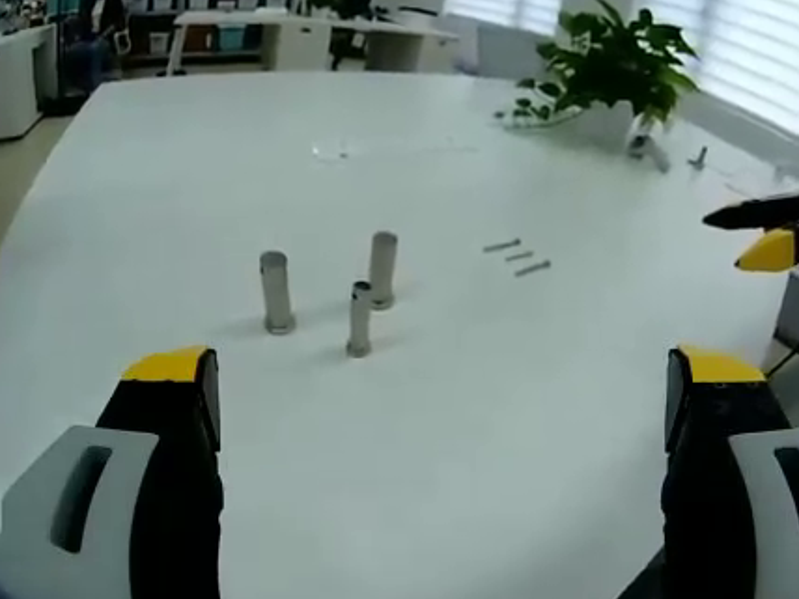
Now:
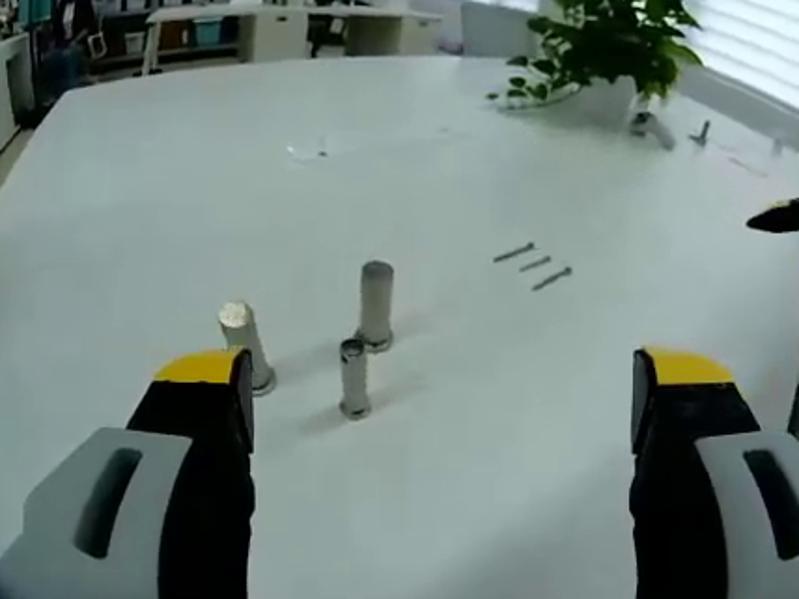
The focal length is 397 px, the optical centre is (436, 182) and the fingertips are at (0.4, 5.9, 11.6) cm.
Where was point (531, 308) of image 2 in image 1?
[511, 292]
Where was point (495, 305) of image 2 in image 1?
[480, 285]
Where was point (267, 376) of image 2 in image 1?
[288, 320]
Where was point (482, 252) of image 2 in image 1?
[474, 243]
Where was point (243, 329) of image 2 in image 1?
[276, 273]
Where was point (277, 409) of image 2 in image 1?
[291, 347]
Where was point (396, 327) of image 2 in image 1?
[396, 290]
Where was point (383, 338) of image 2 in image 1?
[385, 298]
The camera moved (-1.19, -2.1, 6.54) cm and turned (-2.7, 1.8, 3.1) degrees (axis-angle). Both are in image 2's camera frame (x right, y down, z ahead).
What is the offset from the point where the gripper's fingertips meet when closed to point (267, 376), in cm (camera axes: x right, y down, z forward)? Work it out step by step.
Same point in image 1: (288, 320)
Lens distortion: too large to triangulate
Depth ≈ 20.6 cm
Right of the camera ≈ -10.3 cm
Down from the camera ≈ 11.8 cm
Offset = (right, down, depth) − fingertips = (-10.3, 11.8, 20.6) − (0.4, 5.9, 11.6) = (-10.7, 5.9, 9.0) cm
If I closed now, would that point be between the fingertips? no
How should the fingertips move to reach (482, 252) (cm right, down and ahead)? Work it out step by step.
Same point in image 1: (474, 243)
Lens distortion: small
With the camera's turn undone = (474, 243) rotated by (2.7, -1.8, -3.1) degrees = (464, 222)
Disparity in y = 222 − 252 = -30 px
Pixels from centre = 222 − 182 = 40 px
Depth = (focal length × move down − pixels from centre × move ahead) ÷ disparity = (397 × (-2.1) − 40 × 6.54) ÷ (-30) = (-833.7 − 261.6) ÷ (-30) = -1095.3 ÷ (-30) = 36.5 cm
Right of the camera = (x − centre x) × depth ÷ focal length = (482 − 436) × 36.5 ÷ 397 = 4.2 cm
Down from the camera = (y − centre y) × depth ÷ focal length = (252 − 182) × 36.5 ÷ 397 = 6.4 cm
Offset = (right, down, depth) − fingertips = (4.2, 6.4, 36.5) − (0.4, 5.9, 11.6) = (3.8, 0.5, 24.9) cm
If I closed now, would that point be between the fingertips? no
